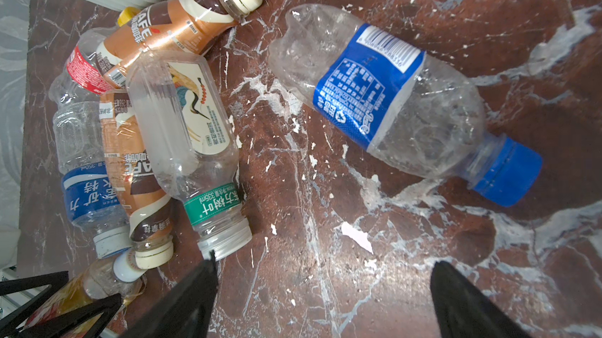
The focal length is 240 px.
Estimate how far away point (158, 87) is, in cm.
18.4
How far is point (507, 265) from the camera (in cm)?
13.6
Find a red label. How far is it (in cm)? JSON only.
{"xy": [85, 75], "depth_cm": 25.6}
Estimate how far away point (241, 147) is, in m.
0.23
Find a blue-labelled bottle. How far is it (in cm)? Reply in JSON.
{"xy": [404, 104], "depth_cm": 13.3}
